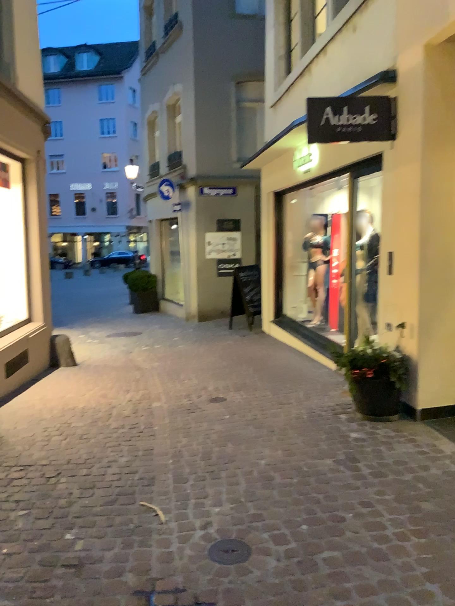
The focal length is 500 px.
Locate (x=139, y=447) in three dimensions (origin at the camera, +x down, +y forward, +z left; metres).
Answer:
(1.09, 3.64, 0.63)

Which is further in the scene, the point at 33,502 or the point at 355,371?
the point at 355,371

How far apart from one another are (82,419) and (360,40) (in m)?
4.02

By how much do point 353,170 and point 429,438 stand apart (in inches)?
100.0

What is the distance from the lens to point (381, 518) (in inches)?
99.4

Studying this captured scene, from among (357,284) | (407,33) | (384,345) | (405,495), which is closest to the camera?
(405,495)

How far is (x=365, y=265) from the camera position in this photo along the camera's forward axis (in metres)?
4.81

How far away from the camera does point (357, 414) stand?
4.12 metres

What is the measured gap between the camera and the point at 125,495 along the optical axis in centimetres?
288

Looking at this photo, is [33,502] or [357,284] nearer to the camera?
[33,502]

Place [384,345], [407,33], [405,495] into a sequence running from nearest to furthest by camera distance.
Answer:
[405,495]
[407,33]
[384,345]

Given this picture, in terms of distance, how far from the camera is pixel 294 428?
155 inches

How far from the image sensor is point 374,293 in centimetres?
468

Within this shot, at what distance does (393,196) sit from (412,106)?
2.32ft

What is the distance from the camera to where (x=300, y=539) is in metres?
2.37

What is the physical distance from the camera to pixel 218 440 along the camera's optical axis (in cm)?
375

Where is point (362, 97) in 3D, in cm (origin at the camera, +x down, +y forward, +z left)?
(-169, 427, -115)

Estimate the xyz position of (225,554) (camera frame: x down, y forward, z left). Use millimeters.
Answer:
(1169, 2281, 6)

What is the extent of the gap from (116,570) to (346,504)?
4.04 feet

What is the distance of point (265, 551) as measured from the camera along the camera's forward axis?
90.0 inches

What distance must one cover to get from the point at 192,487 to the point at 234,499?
0.98 feet

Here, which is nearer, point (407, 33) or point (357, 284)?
point (407, 33)

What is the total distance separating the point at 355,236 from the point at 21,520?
3741 millimetres
